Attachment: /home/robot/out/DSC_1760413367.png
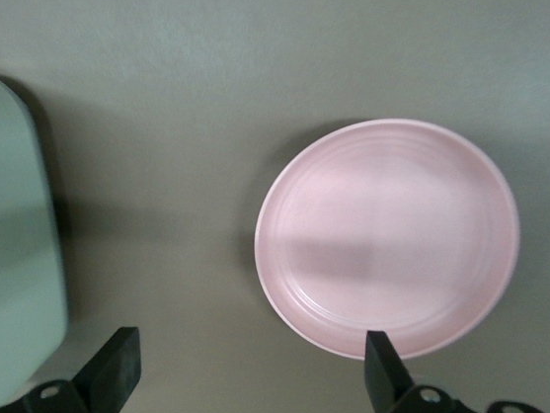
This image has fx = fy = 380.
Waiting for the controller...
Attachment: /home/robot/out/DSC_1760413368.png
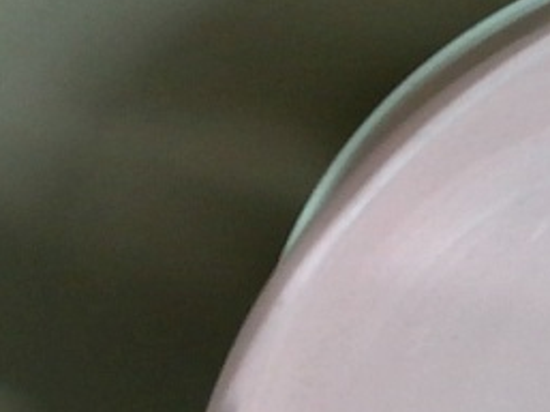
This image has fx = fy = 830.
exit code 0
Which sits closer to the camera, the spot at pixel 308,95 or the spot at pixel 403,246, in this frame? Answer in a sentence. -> Of the spot at pixel 308,95 and the spot at pixel 403,246, the shallower in depth is the spot at pixel 403,246.
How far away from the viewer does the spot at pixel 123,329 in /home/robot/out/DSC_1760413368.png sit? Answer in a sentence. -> Measured from the camera, the spot at pixel 123,329 in /home/robot/out/DSC_1760413368.png is 21.1 centimetres away.
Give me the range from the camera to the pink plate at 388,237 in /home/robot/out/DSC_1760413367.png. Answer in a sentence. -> The photo places the pink plate at 388,237 in /home/robot/out/DSC_1760413367.png at a depth of 31.5 centimetres.
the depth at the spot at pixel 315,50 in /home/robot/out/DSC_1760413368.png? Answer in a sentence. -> Along the camera's viewing axis, the spot at pixel 315,50 in /home/robot/out/DSC_1760413368.png is 19.1 centimetres out.
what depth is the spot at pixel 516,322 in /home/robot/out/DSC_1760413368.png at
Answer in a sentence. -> Measured from the camera, the spot at pixel 516,322 in /home/robot/out/DSC_1760413368.png is 19.3 centimetres away.
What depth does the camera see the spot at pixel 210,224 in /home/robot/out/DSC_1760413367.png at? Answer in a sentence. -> The distance from the camera to the spot at pixel 210,224 in /home/robot/out/DSC_1760413367.png is 32.1 centimetres.
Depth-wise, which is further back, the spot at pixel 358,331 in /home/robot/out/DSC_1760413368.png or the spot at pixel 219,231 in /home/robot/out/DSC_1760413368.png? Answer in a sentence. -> For the spot at pixel 358,331 in /home/robot/out/DSC_1760413368.png versus the spot at pixel 219,231 in /home/robot/out/DSC_1760413368.png, the deeper object is the spot at pixel 219,231 in /home/robot/out/DSC_1760413368.png.
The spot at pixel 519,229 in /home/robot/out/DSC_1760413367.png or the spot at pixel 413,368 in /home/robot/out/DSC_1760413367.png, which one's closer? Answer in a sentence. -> Looking at the spot at pixel 413,368 in /home/robot/out/DSC_1760413367.png and the spot at pixel 519,229 in /home/robot/out/DSC_1760413367.png, the camera sits closer to the spot at pixel 519,229 in /home/robot/out/DSC_1760413367.png.
